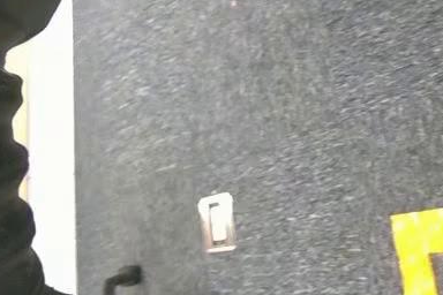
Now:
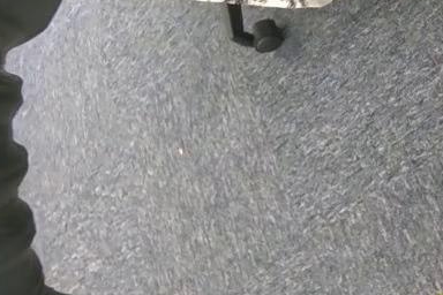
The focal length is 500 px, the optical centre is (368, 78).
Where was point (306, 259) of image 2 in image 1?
[339, 137]
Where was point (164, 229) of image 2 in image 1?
[209, 74]
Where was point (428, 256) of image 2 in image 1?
out of view
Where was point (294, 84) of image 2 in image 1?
out of view
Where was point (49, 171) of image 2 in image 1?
out of view
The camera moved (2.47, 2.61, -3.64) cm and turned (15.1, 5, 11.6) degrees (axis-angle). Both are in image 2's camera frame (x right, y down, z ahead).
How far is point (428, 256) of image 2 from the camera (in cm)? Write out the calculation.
Match in image 1: out of view, so can't triangulate
Depth ≈ 63.0 cm
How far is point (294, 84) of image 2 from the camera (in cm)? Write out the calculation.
Match in image 1: out of view, so can't triangulate
Depth ≈ 81.8 cm
